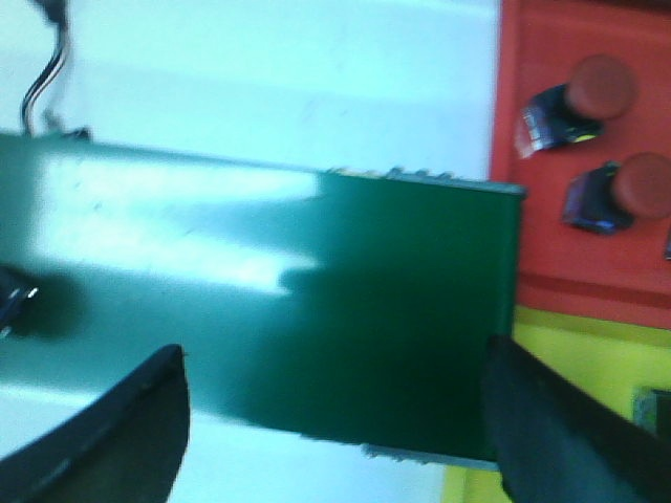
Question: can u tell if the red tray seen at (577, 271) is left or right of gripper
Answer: right

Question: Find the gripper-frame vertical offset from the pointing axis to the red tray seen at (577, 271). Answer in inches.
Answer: 2.9 inches down

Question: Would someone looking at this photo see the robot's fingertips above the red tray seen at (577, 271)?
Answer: no

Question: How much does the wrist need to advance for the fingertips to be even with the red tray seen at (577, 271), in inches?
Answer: 8.9 inches

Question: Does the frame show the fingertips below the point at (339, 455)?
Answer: no

